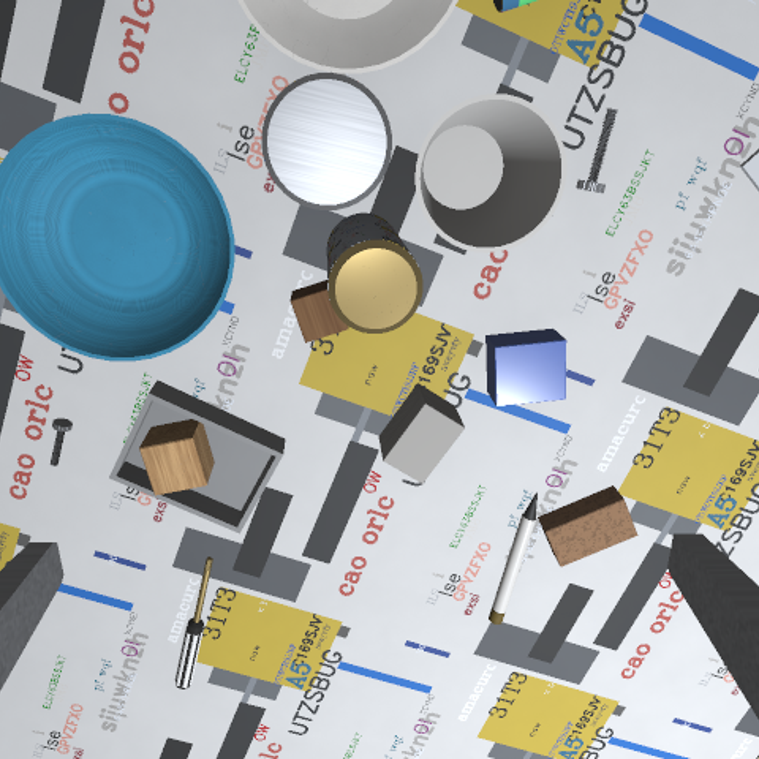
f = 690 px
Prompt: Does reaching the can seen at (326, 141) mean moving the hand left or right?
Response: The answer is left.

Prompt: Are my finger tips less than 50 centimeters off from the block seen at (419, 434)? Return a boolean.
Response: True

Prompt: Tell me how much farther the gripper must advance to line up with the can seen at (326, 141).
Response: Approximately 38.3 centimeters.

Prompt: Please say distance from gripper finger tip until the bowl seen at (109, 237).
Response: Approximately 44.3 centimeters.

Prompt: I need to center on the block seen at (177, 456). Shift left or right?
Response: From what I can see, left.

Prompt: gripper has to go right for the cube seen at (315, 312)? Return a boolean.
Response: False

